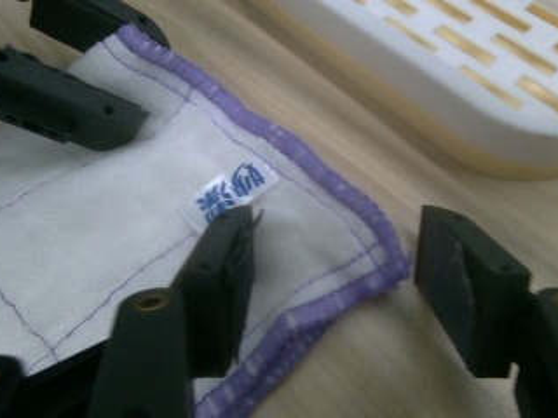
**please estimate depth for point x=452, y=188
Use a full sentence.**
The distance from the camera to point x=452, y=188 is 12 cm.

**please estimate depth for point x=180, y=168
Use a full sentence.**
The distance from the camera to point x=180, y=168 is 10 cm.

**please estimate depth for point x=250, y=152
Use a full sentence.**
The distance from the camera to point x=250, y=152 is 10 cm.

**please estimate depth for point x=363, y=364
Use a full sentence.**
The distance from the camera to point x=363, y=364 is 10 cm.

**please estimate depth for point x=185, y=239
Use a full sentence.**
The distance from the camera to point x=185, y=239 is 10 cm.

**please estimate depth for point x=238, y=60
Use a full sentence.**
The distance from the camera to point x=238, y=60 is 15 cm.

